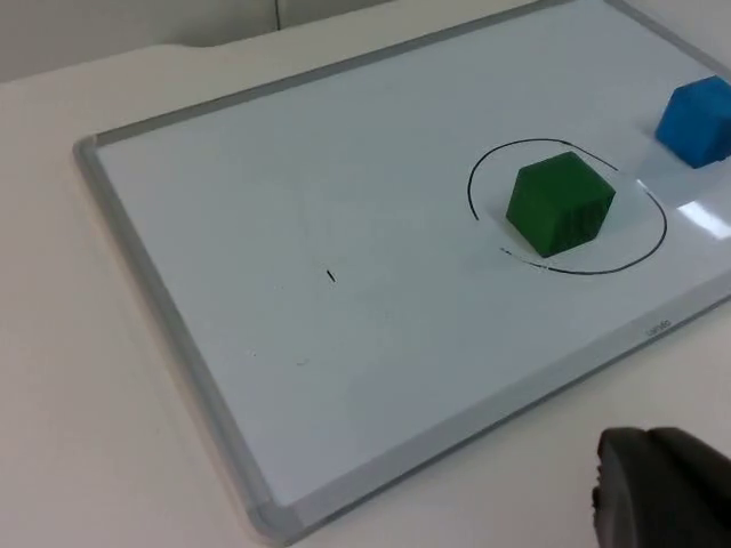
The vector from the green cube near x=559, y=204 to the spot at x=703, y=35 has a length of 16in.
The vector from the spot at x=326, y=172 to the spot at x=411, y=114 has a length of 4in.
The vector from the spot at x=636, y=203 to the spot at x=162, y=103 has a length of 17in.
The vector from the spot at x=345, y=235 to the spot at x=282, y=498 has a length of 8in.
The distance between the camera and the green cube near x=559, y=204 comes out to 19in.
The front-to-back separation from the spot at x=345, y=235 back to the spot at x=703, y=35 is 8in.
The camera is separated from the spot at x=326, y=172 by 23in.
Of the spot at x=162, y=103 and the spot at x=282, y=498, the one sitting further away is the spot at x=162, y=103.
